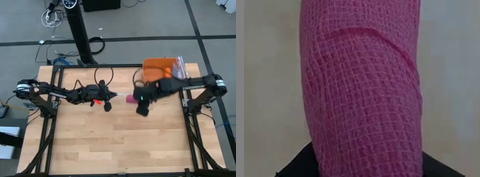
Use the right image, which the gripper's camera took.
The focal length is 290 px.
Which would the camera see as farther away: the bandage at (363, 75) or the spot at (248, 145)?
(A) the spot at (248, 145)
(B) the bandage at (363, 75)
(A)

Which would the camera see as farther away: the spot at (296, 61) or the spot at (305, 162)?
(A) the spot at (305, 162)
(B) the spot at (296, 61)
(B)

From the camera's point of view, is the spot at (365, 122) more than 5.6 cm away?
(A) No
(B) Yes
(B)

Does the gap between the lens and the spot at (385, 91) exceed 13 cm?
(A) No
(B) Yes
(A)

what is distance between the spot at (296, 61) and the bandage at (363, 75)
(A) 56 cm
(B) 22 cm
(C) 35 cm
(B)

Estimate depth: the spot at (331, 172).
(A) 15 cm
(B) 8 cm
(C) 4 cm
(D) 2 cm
(B)

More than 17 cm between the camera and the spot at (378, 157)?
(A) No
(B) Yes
(A)

